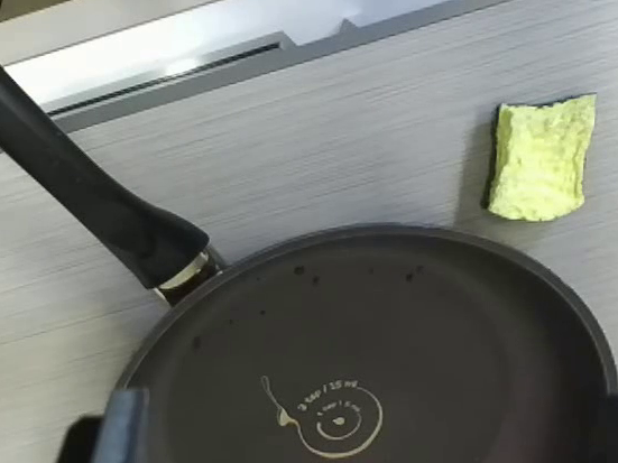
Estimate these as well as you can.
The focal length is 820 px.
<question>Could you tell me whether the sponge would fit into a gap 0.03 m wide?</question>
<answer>No.</answer>
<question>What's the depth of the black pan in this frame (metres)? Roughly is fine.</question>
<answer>0.52 m from the camera.</answer>
